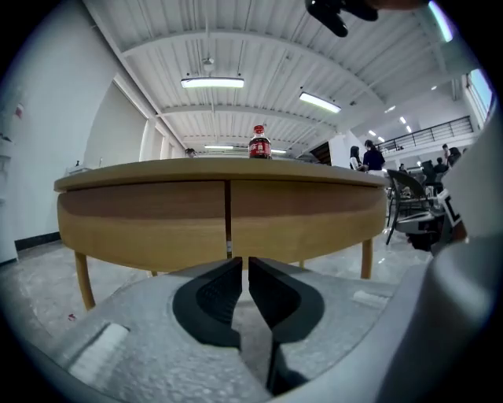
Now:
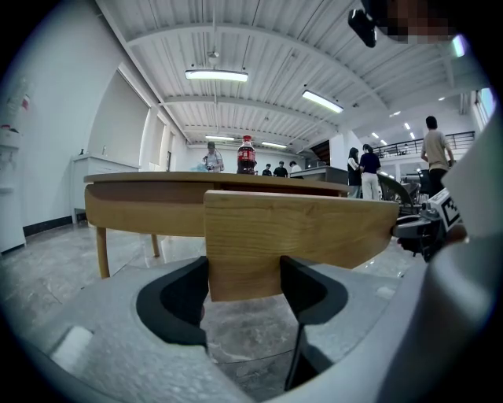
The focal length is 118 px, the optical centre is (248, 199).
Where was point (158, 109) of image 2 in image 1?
[156, 121]
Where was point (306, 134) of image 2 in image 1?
[304, 137]
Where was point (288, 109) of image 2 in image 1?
[286, 113]
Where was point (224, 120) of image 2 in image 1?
[222, 128]
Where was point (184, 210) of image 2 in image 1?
[175, 231]
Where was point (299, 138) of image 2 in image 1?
[298, 143]
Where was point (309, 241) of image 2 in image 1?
moved
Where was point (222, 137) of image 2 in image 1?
[221, 146]
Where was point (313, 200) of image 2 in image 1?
moved
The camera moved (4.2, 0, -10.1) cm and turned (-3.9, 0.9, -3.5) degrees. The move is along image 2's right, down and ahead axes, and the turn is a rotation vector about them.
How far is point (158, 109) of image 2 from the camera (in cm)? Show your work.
Match in image 1: (156, 121)
Lens distortion: too large to triangulate
Depth by eye ~ 232.4 cm
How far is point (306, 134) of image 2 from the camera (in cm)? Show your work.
Match in image 1: (304, 137)
Lens distortion: too large to triangulate
Depth by eye ~ 439.6 cm
